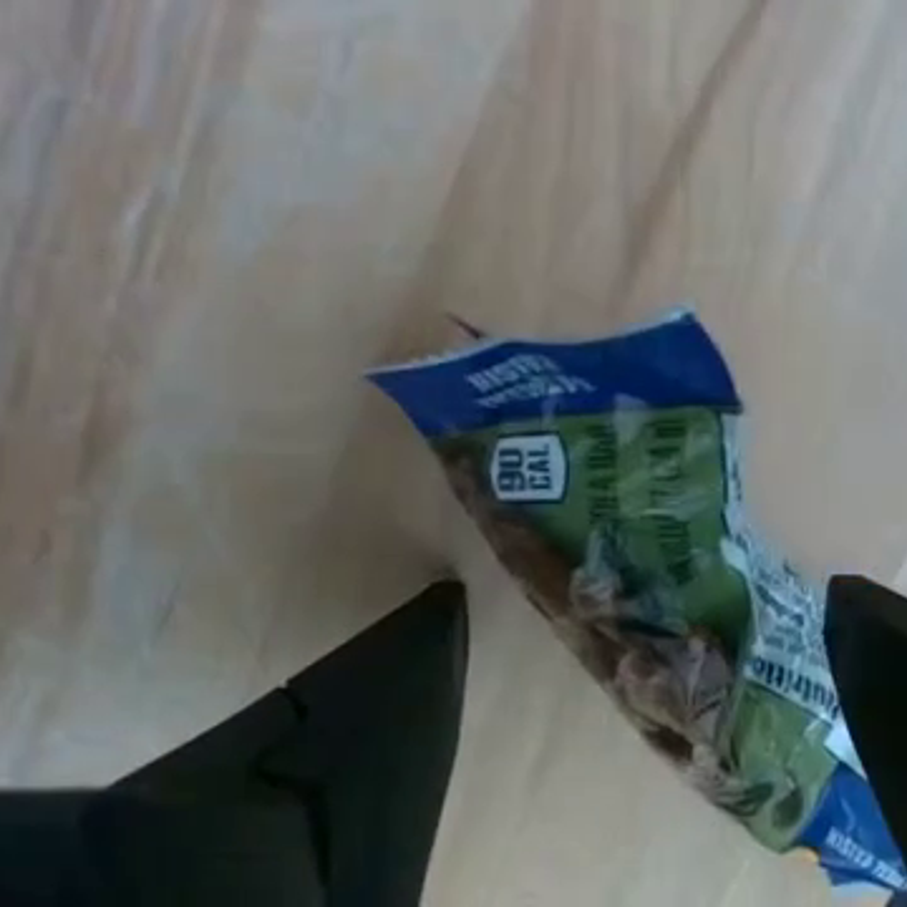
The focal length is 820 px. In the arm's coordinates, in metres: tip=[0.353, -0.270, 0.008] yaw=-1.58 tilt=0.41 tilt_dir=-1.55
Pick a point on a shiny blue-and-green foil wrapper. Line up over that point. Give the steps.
Shiny blue-and-green foil wrapper: pixel (648, 593)
Going straight down, the gripper lands at: (641, 603)
Offset right in the picture: about -0.004 m
Offset up in the picture: about 0.007 m
Picture right, in the arm's axes = (cos(yaw), sin(yaw)) = (cos(-1.58), sin(-1.58)) = (-0.009, -1.000)
Picture up, in the arm's axes = (-sin(yaw), cos(yaw)) = (1.000, -0.009)
Move = offset right * picture right + offset up * picture up = -0.004 * (-0.009, -1.000) + 0.007 * (1.000, -0.009) = (0.007, 0.004) m
New position = tip + move = (0.353, -0.270) + (0.007, 0.004) = (0.360, -0.266) m
Length of the move = sqrt(0.007^2 + 0.004^2) = 0.008 m
Lined up already (within 0.02 m)? 0.008 < 0.02, so yes
